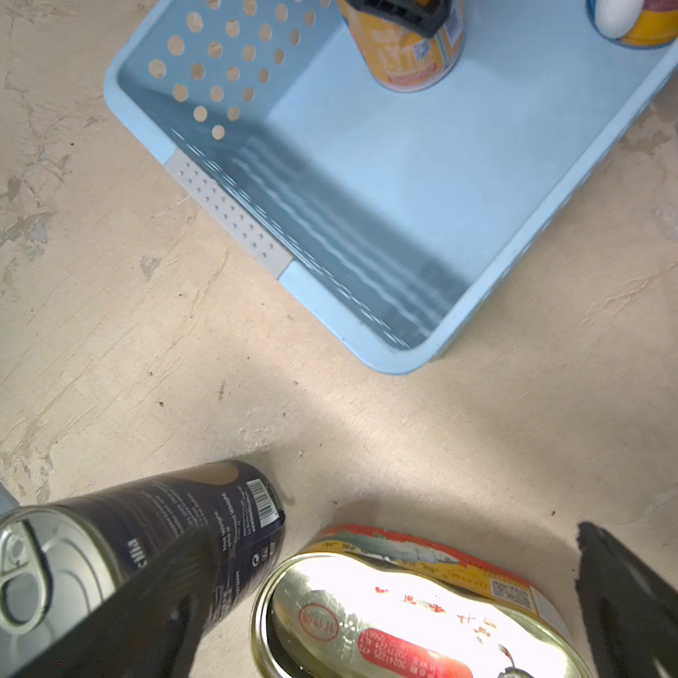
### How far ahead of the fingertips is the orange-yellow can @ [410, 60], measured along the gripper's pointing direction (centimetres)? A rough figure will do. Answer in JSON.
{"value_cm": 21}

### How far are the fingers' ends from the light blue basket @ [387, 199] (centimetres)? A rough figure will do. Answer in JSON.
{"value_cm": 20}

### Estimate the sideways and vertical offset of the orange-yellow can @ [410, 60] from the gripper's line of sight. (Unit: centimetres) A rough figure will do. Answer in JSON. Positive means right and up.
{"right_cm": 1, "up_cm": 12}

